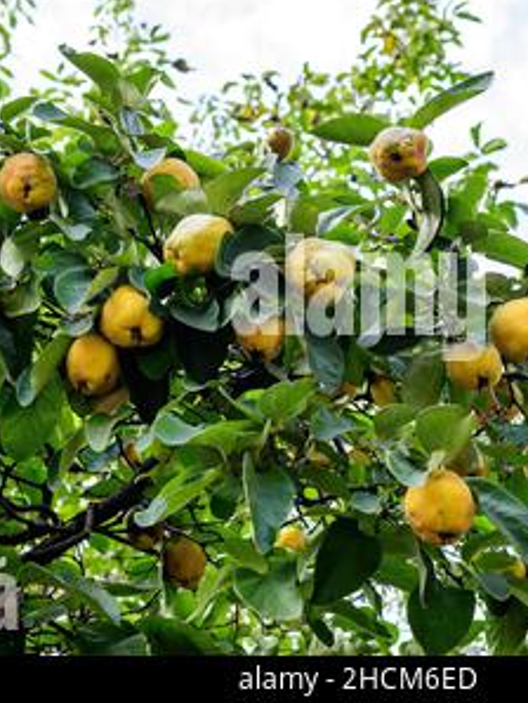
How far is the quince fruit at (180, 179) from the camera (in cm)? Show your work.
Opposite edges: (142, 191), (195, 171)
Real size ≈ 7.5 cm
Apparent size = √((195 - 142)² + (191 - 171)²) = 57 px
Focal length ≈ 1260 px
Depth = focal length × real size / apparent size = 1260 × 7.5 / 57 = 165.8 cm
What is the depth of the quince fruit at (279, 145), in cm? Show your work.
Opposite edges: (281, 126), (281, 160)
Real size ≈ 6.4 cm
Apparent size = 160 - 126 = 34 px
Depth = focal length × real size / apparent size = 1260 × 6.4 / 34 = 237.2 cm
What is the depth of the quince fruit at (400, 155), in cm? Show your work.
Opposite edges: (370, 150), (430, 150)
Real size ≈ 7.7 cm
Apparent size = 430 - 370 = 60 px
Depth = focal length × real size / apparent size = 1260 × 7.7 / 60 = 161.7 cm
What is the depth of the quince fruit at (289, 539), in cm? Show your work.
Opposite edges: (276, 538), (307, 538)
Real size ≈ 5.3 cm
Apparent size = 307 - 276 = 31 px
Depth = focal length × real size / apparent size = 1260 × 5.3 / 31 = 215.4 cm
